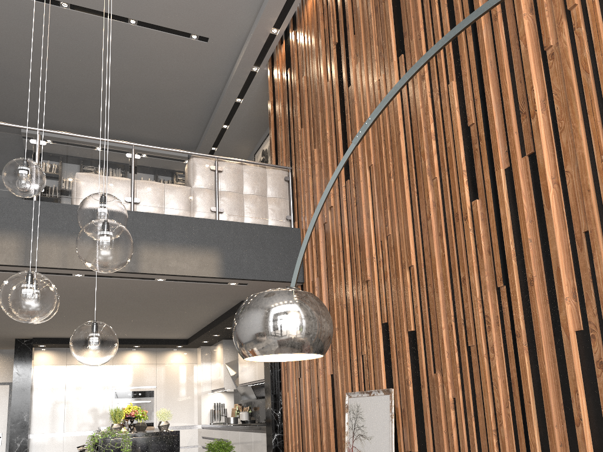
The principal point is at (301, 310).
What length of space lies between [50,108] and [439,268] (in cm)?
696

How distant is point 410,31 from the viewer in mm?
3770

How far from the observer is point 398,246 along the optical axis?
385cm

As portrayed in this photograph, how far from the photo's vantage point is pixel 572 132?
99.0 inches

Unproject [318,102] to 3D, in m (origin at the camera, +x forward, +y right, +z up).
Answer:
(5.23, 0.18, 2.11)

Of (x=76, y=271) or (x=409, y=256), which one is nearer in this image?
(x=409, y=256)

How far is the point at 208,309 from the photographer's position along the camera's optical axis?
21.8 feet

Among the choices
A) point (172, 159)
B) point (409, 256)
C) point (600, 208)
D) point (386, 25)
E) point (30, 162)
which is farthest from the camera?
point (172, 159)

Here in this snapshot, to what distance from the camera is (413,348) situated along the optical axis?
367 centimetres

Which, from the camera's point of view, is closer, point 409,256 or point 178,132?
point 409,256

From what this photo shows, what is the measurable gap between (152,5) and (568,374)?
5926mm

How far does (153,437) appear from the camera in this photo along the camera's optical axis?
238 inches

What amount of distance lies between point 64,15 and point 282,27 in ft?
8.31

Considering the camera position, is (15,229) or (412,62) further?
(15,229)

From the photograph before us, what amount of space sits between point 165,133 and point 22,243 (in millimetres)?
4806

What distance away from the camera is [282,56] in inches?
246

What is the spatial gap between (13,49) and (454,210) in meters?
6.21

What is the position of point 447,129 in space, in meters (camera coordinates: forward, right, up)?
(3.37, 0.95, 1.18)

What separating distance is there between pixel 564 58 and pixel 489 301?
50.6 inches

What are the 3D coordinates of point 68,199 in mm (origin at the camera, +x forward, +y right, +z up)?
(8908, -4025, 1913)

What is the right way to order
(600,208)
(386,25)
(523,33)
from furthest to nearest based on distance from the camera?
(386,25) → (523,33) → (600,208)

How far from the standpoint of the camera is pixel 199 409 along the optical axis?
9.30 metres

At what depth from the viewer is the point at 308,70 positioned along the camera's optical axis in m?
5.52
